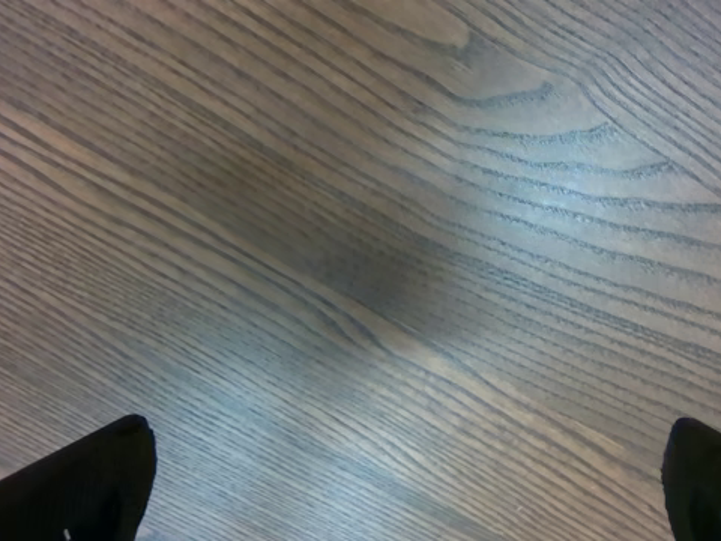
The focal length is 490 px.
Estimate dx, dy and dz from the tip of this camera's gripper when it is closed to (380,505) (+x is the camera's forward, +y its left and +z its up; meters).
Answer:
(0.151, -0.003, -0.085)

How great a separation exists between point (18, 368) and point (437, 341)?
7.84 inches

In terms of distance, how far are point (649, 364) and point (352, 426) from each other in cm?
14.5

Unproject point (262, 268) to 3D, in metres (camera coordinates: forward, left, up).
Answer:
(0.223, 0.043, 0.001)

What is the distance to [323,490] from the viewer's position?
9.71 inches

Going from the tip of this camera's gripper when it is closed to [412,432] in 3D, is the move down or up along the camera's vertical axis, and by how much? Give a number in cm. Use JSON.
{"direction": "down", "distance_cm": 4.5}

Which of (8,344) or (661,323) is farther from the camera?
(8,344)

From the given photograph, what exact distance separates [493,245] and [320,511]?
16.0 cm

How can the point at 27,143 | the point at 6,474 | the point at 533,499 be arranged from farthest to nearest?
the point at 6,474
the point at 533,499
the point at 27,143

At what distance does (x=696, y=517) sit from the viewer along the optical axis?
0.256 ft

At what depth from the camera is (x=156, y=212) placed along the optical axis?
0.22 metres

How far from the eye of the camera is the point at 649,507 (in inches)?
9.25

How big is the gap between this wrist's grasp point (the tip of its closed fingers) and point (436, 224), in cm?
13.2

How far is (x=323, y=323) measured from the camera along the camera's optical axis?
22.7 cm

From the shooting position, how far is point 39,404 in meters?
0.25

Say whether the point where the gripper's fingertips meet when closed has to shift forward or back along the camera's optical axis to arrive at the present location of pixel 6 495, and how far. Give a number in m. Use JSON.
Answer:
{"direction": "back", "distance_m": 0.026}

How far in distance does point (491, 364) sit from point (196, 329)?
0.14 m

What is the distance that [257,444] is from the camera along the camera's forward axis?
24.3 cm

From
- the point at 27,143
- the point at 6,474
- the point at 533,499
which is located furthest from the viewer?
the point at 6,474

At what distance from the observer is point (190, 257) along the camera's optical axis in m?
0.23

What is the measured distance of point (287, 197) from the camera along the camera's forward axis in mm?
215

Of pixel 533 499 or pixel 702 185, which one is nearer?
pixel 702 185

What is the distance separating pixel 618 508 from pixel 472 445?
0.278ft

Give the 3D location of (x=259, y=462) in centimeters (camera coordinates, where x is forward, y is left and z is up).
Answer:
(24.6, 5.0, -9.5)

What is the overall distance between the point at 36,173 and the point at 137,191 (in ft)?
0.14

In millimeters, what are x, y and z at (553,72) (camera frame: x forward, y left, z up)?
(194, -79, 81)

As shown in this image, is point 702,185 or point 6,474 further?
point 6,474
